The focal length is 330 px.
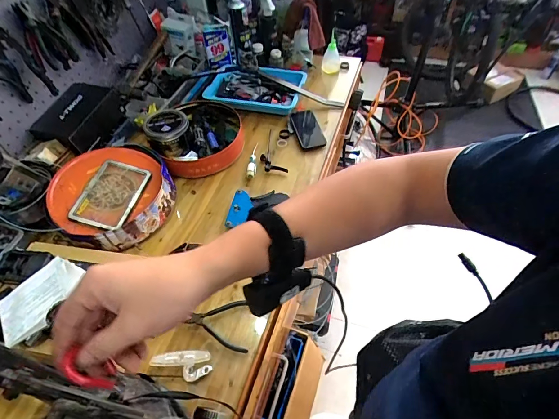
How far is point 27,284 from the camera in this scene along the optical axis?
646 mm

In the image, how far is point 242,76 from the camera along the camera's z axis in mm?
1167

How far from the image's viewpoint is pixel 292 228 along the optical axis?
306mm

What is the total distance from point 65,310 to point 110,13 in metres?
1.105

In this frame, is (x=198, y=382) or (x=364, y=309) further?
(x=364, y=309)

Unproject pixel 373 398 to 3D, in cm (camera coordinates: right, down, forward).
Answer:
(10.9, 22.1, 38.9)

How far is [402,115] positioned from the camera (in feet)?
7.332

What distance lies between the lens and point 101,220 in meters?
0.794

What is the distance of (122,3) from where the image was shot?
3.409ft

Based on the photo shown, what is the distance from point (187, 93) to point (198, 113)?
135mm

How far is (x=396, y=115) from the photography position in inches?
89.38

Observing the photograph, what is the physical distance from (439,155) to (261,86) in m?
0.912

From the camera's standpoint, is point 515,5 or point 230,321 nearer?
point 230,321

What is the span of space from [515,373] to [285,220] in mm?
193

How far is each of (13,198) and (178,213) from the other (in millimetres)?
392

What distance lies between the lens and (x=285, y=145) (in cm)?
101.5

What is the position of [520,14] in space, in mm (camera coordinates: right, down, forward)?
(1107, -898, 1533)

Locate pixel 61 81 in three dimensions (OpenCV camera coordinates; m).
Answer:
(-0.631, -0.372, 0.965)

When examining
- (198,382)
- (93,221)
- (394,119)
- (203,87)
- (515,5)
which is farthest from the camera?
(394,119)

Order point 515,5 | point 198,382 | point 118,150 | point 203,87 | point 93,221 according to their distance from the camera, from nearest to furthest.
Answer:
1. point 198,382
2. point 93,221
3. point 118,150
4. point 203,87
5. point 515,5

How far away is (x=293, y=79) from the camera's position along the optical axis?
47.42 inches

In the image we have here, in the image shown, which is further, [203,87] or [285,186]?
[203,87]

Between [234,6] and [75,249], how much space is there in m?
0.857
